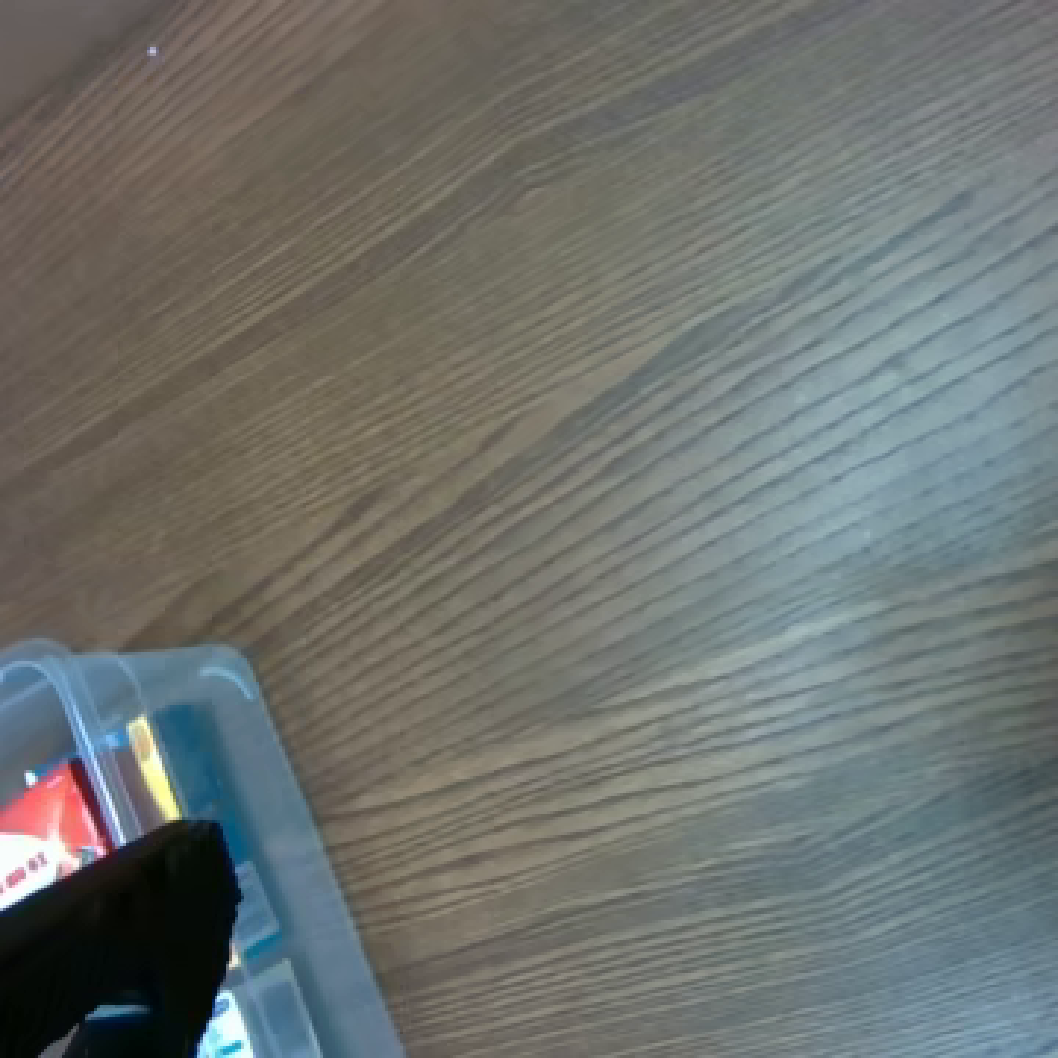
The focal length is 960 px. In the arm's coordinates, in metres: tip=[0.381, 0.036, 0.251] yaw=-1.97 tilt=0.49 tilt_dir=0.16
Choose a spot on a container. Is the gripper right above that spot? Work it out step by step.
Container: at (13, 695)
Spot straight below the gripper: (876, 611)
Error right in the picture: about -0.336 m
Error up in the picture: about -0.039 m
Picture right, in the arm's axes = (cos(yaw), sin(yaw)) = (cos(-1.97), sin(-1.97)) = (-0.389, -0.921)
Picture up, in the arm's axes = (-sin(yaw), cos(yaw)) = (0.921, -0.389)
Move = error right * picture right + error up * picture up = -0.336 * (-0.389, -0.921) + (-0.039) * (0.921, -0.389) = (0.095, 0.325) m
Goal = tip + move = (0.381, 0.036) + (0.095, 0.325) = (0.476, 0.361) m
Distance to move = sqrt(0.095^2 + 0.325^2) = 0.339 m
Lined up (within 0.02 m)? 0.339 >= 0.02, so no
